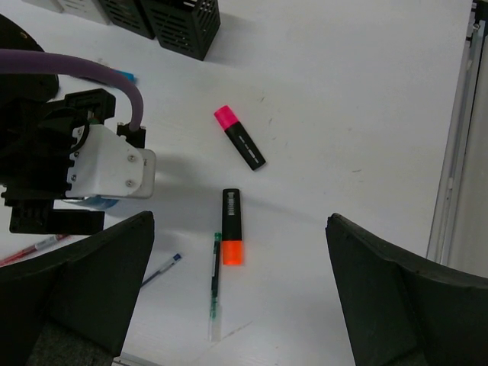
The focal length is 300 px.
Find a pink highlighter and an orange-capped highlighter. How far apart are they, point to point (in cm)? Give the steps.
Pink highlighter: at (236, 133), depth ≈ 43.6 cm
Orange-capped highlighter: at (232, 255), depth ≈ 40.2 cm
Difference across the image ≈ 17.0 cm
Depth difference = 43.6 − 40.2 = 3.4 cm
Distance = √(difference across the image² + depth difference²) = √(17.0² + 3.4²) = 17.3 cm
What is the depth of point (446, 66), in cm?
47.9
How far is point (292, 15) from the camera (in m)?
0.495
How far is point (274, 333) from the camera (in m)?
0.397
